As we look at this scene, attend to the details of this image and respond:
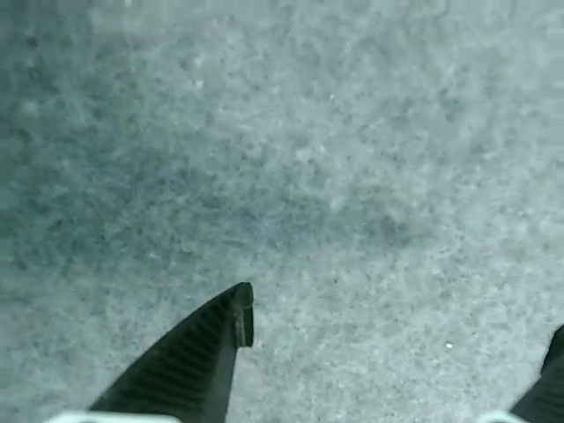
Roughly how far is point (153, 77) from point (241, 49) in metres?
0.030

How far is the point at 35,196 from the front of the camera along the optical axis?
135 mm

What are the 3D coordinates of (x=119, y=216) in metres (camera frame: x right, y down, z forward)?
(-0.060, 0.001, 0.138)

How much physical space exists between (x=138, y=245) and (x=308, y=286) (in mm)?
62

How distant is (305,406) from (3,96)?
5.95 inches

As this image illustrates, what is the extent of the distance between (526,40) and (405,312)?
4.14 inches

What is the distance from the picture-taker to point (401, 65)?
5.38 inches

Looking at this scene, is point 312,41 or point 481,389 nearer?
point 312,41

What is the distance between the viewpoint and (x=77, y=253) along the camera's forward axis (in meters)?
0.139

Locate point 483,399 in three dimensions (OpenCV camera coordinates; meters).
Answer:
(0.074, 0.073, 0.155)

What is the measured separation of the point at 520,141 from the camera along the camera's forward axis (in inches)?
5.58

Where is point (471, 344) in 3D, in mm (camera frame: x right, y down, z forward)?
(68, 50, 152)

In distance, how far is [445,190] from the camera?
14.3 cm

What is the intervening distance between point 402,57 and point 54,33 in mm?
115

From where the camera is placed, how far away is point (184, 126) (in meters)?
0.135

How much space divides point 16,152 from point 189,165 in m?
0.057

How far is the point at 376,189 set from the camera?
0.141m

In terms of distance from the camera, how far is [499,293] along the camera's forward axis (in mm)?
149

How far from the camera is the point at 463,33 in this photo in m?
0.136
